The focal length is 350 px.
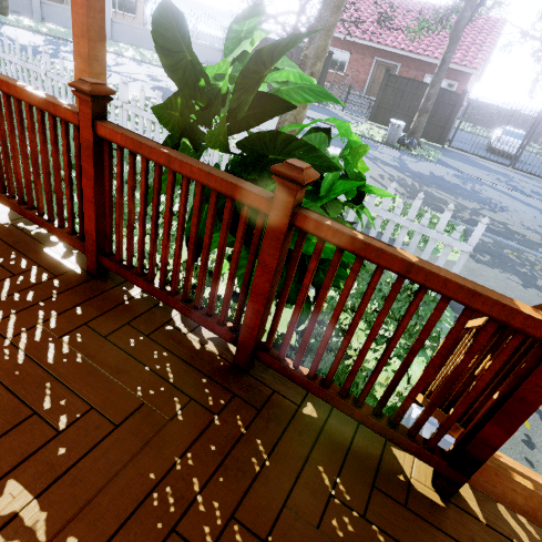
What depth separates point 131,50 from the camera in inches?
794

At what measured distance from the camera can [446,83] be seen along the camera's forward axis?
20.7 m

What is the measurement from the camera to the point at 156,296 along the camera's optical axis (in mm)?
1985

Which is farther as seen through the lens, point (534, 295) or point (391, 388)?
point (534, 295)

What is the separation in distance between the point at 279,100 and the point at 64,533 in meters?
1.84

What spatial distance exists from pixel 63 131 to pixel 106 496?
1699 millimetres

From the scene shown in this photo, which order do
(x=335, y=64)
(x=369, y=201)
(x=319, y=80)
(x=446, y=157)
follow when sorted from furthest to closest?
(x=335, y=64) > (x=319, y=80) > (x=446, y=157) > (x=369, y=201)

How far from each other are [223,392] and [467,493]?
1181 mm

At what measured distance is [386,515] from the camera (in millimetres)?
1419

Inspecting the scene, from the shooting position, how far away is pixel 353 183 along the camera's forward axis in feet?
8.44

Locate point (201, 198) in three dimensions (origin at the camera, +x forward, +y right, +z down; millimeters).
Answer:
(1602, -311, -328)

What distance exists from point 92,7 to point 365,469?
341 cm

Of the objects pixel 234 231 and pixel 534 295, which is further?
pixel 534 295

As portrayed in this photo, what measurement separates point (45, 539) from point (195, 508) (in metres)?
0.46

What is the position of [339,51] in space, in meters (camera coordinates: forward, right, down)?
(22.92, 4.58, -14.54)

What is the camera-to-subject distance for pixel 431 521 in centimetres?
144

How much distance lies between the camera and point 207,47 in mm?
23721

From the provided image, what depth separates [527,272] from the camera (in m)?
6.35

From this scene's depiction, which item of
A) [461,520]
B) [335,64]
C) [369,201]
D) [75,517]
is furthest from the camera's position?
[335,64]

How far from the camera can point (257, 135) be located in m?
1.73

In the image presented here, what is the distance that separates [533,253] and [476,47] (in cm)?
1895

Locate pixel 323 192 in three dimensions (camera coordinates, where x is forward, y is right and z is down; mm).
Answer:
(2509, 377, -567)

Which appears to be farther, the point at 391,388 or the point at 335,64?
the point at 335,64
